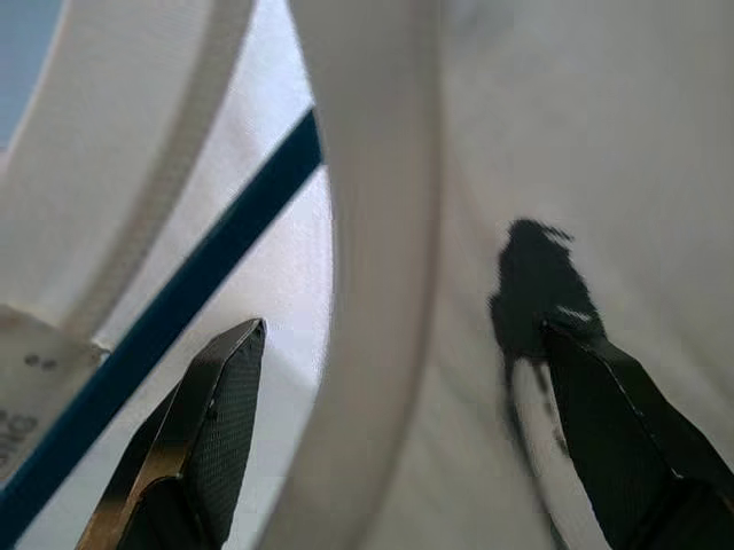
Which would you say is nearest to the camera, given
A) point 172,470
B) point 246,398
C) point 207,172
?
point 172,470

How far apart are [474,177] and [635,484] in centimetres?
6.8

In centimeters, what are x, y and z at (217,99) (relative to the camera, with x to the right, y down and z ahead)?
(-3.8, -4.4, 11.8)

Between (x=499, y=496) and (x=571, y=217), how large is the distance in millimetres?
66

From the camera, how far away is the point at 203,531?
0.224 feet

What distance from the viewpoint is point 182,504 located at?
65 mm

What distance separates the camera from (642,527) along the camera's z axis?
2.72 inches

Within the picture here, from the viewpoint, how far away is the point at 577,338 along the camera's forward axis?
9.0cm

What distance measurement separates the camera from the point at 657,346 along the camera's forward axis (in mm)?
99

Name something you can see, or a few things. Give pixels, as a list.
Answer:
- blue hanger bar (158, 325)

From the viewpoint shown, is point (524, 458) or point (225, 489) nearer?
point (225, 489)

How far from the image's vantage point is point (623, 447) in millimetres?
74

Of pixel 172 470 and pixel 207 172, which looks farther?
pixel 207 172

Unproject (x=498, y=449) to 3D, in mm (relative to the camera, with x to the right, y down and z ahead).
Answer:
(31, 42, 109)

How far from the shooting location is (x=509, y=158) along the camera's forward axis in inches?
4.13

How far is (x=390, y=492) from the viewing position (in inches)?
4.57

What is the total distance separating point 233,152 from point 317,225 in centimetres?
3.0
